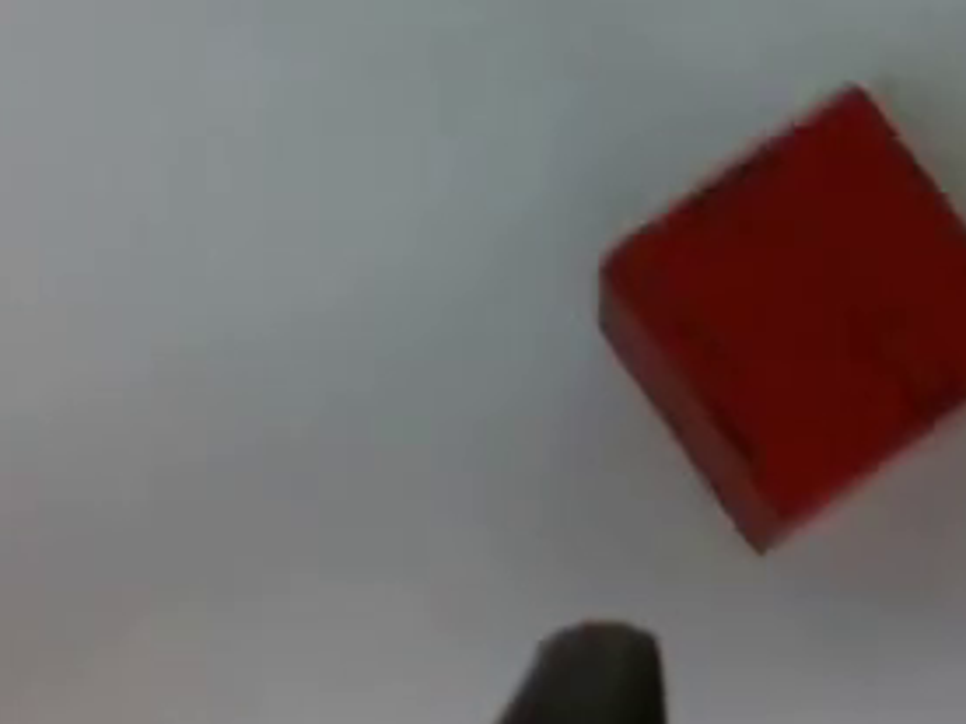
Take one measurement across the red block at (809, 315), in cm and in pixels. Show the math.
Physical span: about 4.8 cm
Edge pixels: (710, 179), (905, 447)
Span in the image = sqrt((905 - 710)^2 + (447 - 179)^2) = 331 px
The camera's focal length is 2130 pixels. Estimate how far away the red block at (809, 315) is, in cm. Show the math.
Distance from the camera = focal length * physical span / span in the image = 2130 * 4.8 / 331 = 30.9 cm
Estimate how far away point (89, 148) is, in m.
0.357
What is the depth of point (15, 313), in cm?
34.9
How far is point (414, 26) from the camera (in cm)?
36.8
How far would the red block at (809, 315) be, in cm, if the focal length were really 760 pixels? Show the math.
Distance from the camera = focal length * physical span / span in the image = 760 * 4.8 / 331 = 11.0 cm
